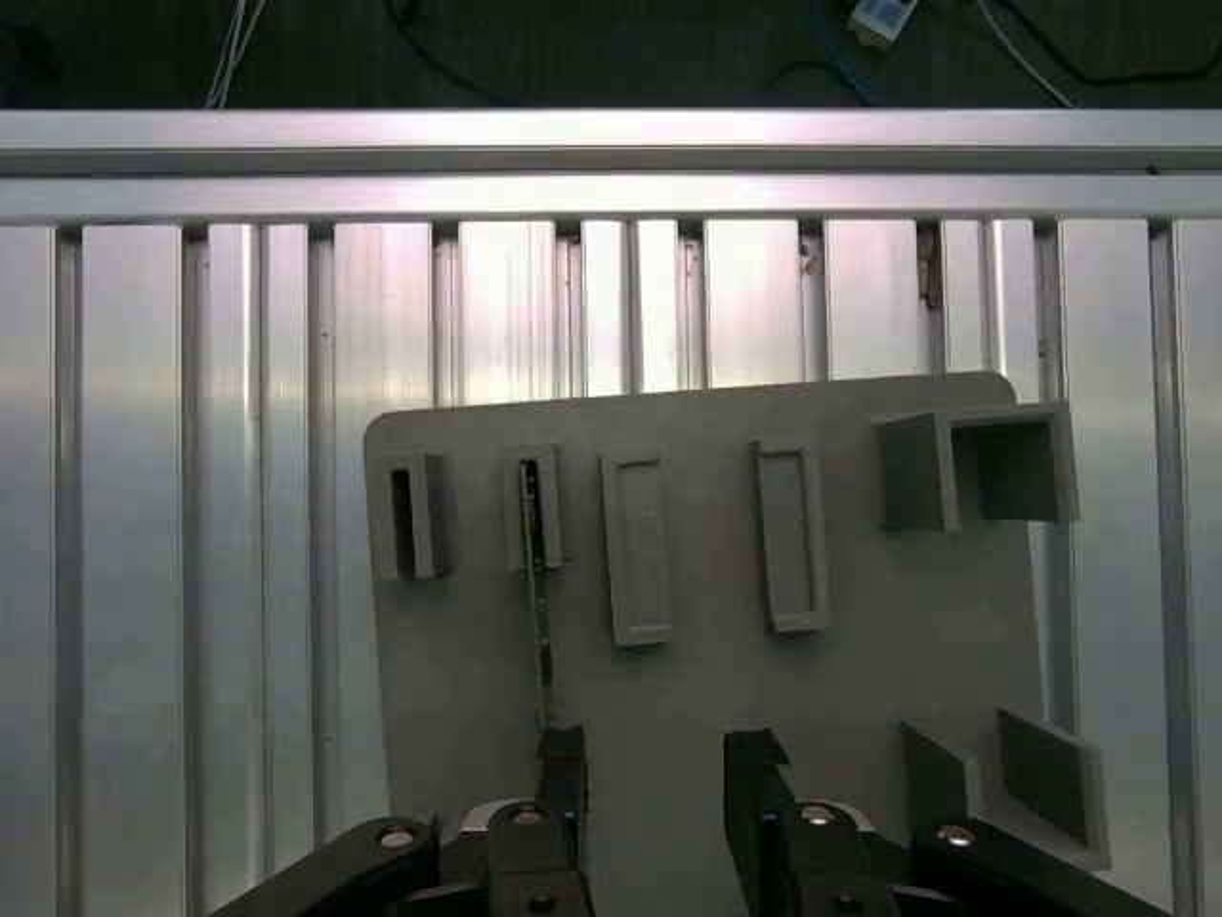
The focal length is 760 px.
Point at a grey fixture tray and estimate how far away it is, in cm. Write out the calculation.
Pixel: (739, 583)
Opposite edges: (382, 677), (1033, 627)
Size in the image = sqrt((1033 - 382)^2 + (677 - 627)^2) = 653 px
True size ≈ 20.4 cm
Depth = focal length * true size / size in the image = 760 * 20.4 / 653 = 23.7 cm
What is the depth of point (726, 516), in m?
0.234
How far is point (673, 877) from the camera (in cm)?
23.1
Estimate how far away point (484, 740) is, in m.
0.230
